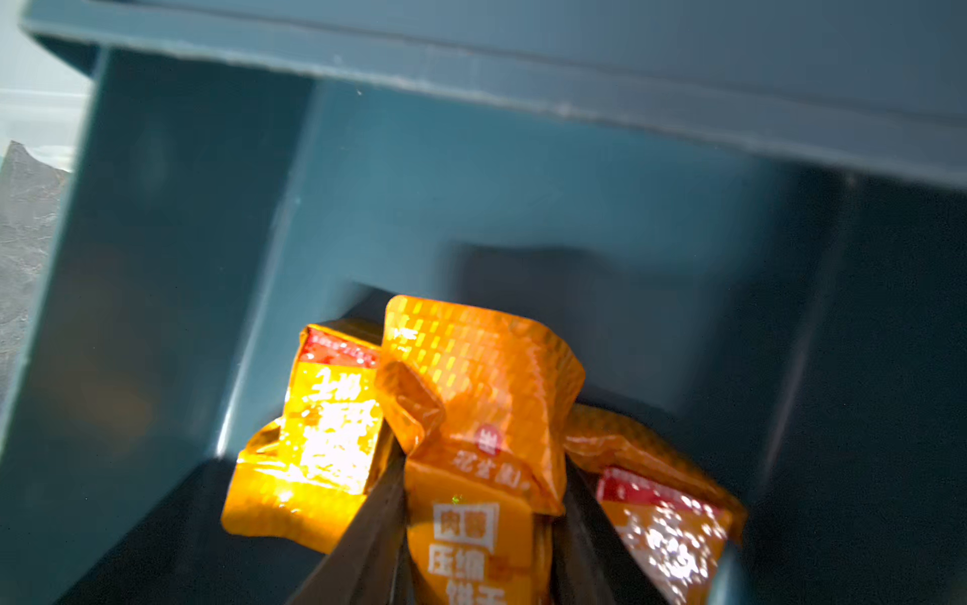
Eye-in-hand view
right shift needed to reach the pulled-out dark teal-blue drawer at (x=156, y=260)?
no

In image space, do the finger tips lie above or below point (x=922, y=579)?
In the photo, the finger tips are above point (x=922, y=579).

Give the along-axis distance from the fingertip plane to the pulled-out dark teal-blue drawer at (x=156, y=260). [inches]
1.0 in from the fingertips.

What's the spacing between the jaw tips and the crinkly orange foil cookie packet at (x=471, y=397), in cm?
The crinkly orange foil cookie packet at (x=471, y=397) is 3.3 cm away.

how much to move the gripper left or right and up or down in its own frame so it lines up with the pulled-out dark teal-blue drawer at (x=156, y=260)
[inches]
To line the gripper up with the pulled-out dark teal-blue drawer at (x=156, y=260) in its own frame, it should move 3.6 in left and 2.1 in up.

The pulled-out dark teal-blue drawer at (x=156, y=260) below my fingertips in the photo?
No.

